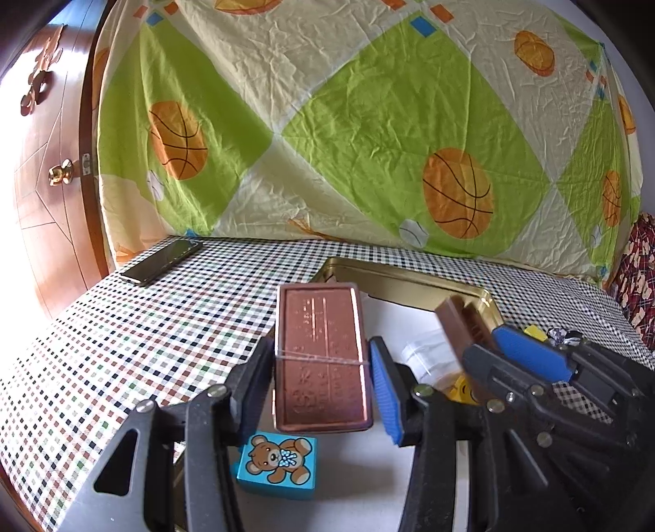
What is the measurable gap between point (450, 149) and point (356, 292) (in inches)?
14.04

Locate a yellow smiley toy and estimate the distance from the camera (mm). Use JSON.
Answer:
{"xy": [461, 389], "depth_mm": 145}

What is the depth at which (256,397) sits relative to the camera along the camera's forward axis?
0.083 meters

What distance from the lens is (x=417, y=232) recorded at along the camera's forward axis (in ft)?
1.399

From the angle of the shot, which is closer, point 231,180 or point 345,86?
point 345,86

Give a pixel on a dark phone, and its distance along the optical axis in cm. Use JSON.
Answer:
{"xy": [162, 262], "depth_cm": 35.3}

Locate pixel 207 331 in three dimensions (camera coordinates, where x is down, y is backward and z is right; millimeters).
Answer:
(53, -238, -117)

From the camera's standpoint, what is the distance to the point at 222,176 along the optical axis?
39.3cm

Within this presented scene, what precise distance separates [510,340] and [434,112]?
1.197 feet

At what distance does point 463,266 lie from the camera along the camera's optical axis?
0.419 metres

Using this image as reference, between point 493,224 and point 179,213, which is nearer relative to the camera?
point 493,224

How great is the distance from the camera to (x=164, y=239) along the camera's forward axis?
46.5 cm

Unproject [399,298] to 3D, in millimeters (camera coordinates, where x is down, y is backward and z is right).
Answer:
(23, -286, 93)

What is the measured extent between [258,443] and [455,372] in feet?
0.498

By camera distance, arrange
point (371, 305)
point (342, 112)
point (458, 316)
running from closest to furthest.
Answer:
point (458, 316) → point (371, 305) → point (342, 112)

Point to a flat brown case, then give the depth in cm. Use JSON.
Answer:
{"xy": [321, 356], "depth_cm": 10.6}

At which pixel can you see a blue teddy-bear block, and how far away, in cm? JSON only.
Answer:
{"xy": [278, 458], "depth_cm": 10.1}

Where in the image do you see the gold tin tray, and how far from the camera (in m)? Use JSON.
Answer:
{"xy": [409, 282], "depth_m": 0.274}

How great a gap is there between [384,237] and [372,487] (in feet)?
1.329

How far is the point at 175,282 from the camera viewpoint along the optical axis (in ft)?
1.035

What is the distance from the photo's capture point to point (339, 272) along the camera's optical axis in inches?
11.54

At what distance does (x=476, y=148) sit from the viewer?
0.320 metres
